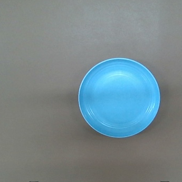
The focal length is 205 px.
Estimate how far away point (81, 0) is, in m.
0.46
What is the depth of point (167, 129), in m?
0.54
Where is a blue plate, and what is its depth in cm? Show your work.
Pixel: (119, 98)
Opposite edges: (90, 69), (147, 126)
Span in the image = √((147 − 90)² + (126 − 69)²) = 81 px
Actual span ≈ 19.6 cm
Depth = focal length × actual span / span in the image = 205 × 19.6 / 81 = 49.6 cm
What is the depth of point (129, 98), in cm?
51.1
